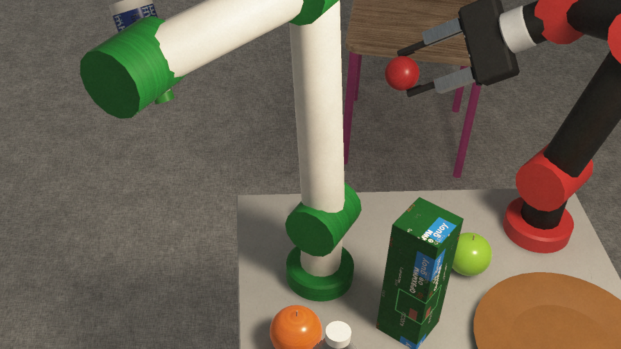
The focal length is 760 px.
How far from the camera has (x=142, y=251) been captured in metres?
2.204

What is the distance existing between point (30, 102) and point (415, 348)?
209.0cm

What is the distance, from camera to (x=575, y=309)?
1.148 m

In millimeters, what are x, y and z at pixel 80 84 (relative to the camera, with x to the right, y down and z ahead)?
(-863, -336, 2839)

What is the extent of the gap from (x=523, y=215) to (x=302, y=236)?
15.78 inches

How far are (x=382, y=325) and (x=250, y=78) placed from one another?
6.391 ft

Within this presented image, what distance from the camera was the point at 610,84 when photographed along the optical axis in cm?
102.5

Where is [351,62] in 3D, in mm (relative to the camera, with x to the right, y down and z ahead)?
(125, -338, 2292)

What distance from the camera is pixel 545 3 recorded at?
3.764 ft

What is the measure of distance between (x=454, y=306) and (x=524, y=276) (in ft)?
0.413

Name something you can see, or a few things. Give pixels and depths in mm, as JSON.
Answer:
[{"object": "box", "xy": [417, 271], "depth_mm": 989}]

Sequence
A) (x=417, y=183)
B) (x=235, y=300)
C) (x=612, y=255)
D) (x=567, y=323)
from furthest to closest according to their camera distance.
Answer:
(x=417, y=183), (x=612, y=255), (x=235, y=300), (x=567, y=323)

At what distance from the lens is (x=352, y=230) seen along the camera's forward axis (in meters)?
1.263

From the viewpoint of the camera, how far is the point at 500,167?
8.446ft

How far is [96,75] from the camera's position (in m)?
0.782

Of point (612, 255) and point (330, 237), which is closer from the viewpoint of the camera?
point (330, 237)

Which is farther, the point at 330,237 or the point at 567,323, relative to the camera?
the point at 567,323

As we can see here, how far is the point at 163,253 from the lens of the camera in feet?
7.217
